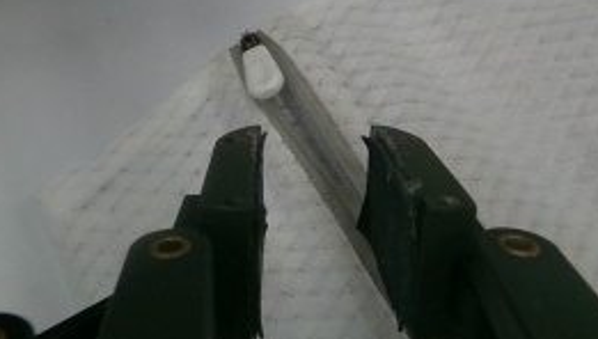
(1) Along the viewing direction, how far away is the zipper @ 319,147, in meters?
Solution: 0.148 meters
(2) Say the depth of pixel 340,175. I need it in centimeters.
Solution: 14.4 centimeters
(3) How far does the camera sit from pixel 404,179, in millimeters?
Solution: 81 millimeters
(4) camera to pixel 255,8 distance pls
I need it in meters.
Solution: 0.172 meters
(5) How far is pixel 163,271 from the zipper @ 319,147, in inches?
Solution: 3.5 inches
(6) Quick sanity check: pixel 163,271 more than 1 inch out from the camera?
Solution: yes
